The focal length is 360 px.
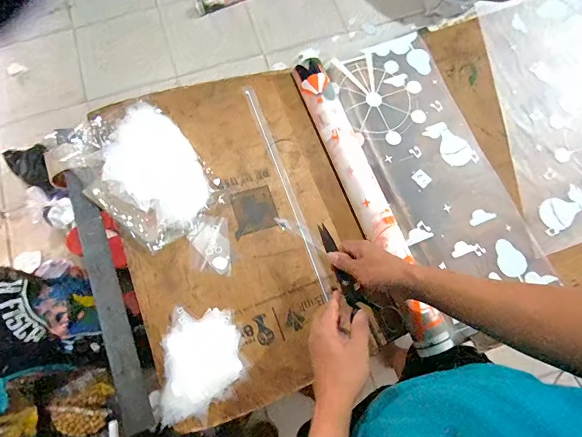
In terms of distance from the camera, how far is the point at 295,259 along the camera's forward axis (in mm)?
644

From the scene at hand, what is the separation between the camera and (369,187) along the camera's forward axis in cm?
66.5

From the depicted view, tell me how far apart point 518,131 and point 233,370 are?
2.252 ft

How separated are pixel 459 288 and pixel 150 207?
47.2 cm

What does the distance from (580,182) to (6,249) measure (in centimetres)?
184.5

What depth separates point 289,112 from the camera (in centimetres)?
73.7

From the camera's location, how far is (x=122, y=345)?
0.545m

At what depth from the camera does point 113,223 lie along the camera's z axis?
1.951ft

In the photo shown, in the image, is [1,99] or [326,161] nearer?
[326,161]

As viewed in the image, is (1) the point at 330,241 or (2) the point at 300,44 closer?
(1) the point at 330,241

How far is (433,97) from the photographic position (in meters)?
0.727

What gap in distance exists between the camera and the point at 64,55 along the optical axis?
1701mm

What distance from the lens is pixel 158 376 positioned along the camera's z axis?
544 millimetres

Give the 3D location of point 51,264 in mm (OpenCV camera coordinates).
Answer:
(-755, 146, 1145)

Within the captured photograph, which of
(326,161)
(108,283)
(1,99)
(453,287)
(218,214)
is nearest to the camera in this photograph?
(453,287)

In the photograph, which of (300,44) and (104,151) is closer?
(104,151)

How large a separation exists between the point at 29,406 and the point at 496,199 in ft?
2.878

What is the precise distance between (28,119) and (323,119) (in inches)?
61.90

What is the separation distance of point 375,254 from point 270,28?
155.7 centimetres

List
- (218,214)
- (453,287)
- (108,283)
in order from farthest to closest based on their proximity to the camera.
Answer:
(218,214) → (108,283) → (453,287)

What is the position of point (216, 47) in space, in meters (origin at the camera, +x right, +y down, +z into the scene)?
(-0.355, -0.810, 1.730)

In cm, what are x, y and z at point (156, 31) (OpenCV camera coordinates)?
(-64.3, -89.2, 173.7)

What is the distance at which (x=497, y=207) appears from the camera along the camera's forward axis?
0.665m
